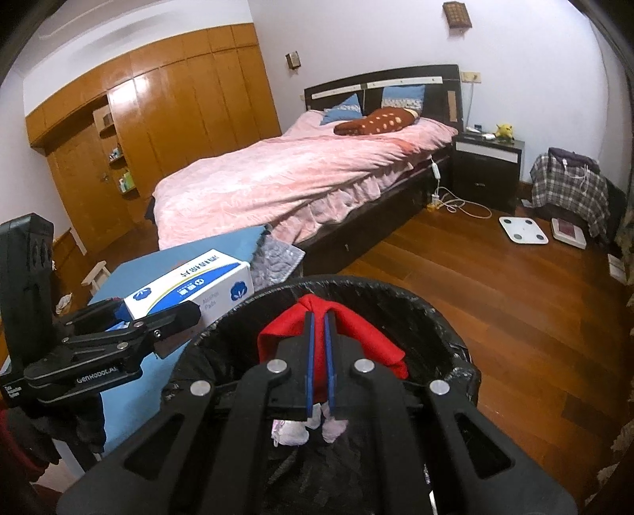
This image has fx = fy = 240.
**Need the farther of the spot at (291, 199) and the spot at (450, 119) from the camera.**
spot at (450, 119)

**How far off is the spot at (495, 186) from the spot at (146, 303) (metres)? Number only.**
1.78

**I'd like the distance from the camera to the spot at (302, 344). I need it in metres. Number only.**
0.10

**Is the spot at (495, 186) nearer to the point the photo was taken from than the spot at (193, 133)? Answer yes or no.**
yes

**When you look at this photo, can you tell me which of the two, the spot at (448, 111) or the spot at (146, 303), is positioned farther away from the camera that took it?**
spot at (448, 111)

**Can you estimate how far the spot at (193, 133) is from the spot at (291, 199) (metres)? Number only.**
2.77

**I'd like to know the distance between the spot at (450, 119) and the spot at (302, 344). I need it in metres. Number only.**
2.06

